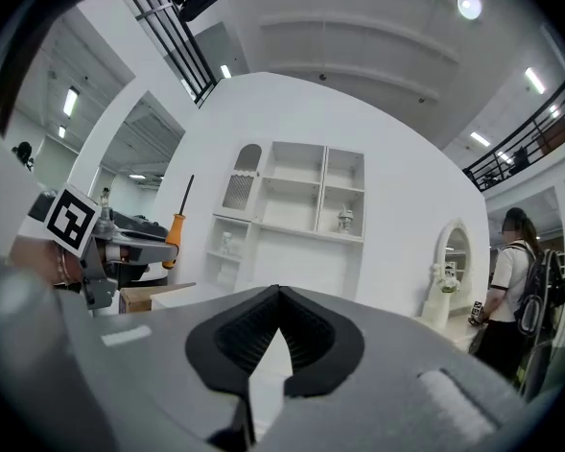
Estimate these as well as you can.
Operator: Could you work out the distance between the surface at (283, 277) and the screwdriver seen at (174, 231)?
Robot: ~0.899 metres.
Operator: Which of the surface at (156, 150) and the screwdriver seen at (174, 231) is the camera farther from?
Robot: The surface at (156, 150).
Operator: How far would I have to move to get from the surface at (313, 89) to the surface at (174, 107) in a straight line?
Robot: ~1.753 metres.
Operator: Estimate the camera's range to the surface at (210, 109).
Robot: ~1.504 metres.
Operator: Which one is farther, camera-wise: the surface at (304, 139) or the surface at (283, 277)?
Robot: The surface at (304, 139).
